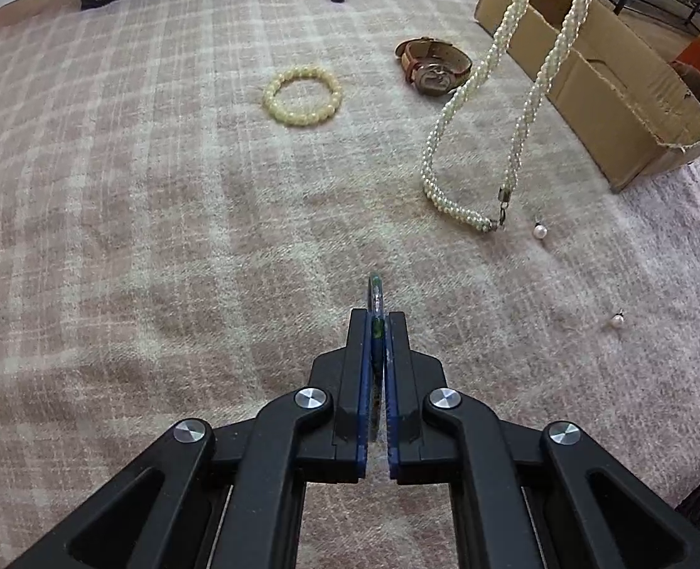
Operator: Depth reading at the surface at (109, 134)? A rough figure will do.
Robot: 9 inches.
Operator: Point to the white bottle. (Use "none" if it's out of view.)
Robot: none
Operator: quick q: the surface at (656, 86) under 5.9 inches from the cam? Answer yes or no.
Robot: No.
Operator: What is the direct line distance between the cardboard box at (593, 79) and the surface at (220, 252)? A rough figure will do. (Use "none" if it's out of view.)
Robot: 12 inches.
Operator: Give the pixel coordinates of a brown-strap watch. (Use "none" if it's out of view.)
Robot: (434, 66)
